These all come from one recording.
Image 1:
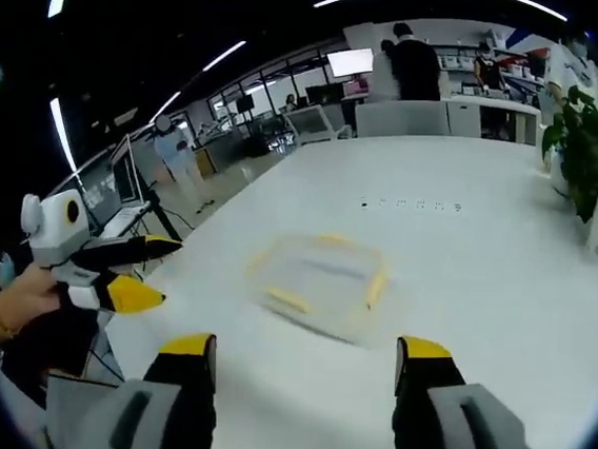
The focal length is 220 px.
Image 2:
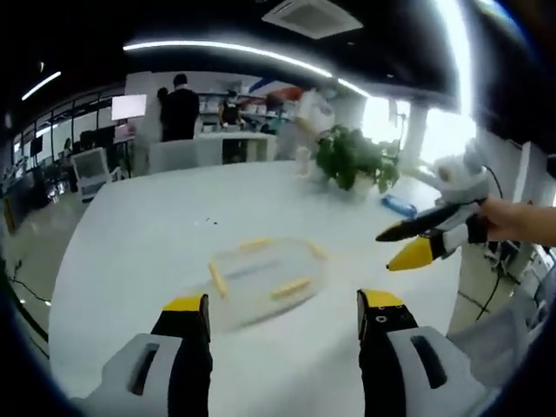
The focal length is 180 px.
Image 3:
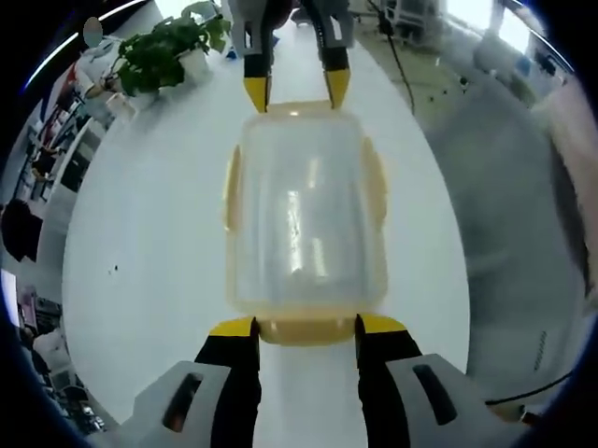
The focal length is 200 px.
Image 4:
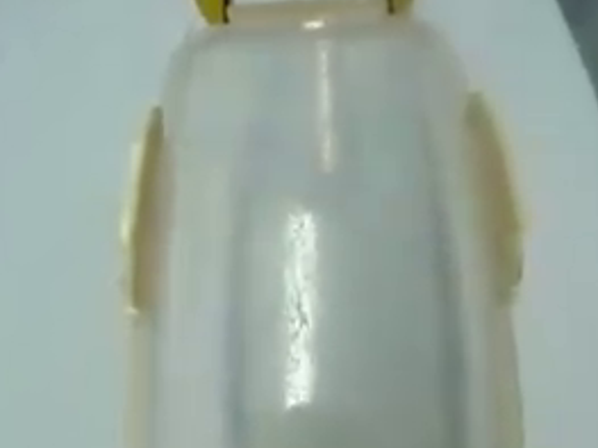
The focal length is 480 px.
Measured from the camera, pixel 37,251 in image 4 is 27 cm away.
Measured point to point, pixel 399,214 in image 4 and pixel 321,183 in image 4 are 3 cm apart.
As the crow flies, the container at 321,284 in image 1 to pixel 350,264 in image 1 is 6 cm.
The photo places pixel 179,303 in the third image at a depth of 22 cm.
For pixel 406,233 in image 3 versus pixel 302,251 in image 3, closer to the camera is pixel 302,251 in image 3.
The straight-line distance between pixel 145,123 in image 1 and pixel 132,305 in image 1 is 614 cm.
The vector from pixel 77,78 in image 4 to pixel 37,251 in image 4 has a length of 14 cm.
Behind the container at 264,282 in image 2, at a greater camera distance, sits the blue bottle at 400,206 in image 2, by 36 cm.
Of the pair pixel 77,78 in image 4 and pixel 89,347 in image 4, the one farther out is pixel 77,78 in image 4.
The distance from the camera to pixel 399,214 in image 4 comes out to 19 cm.
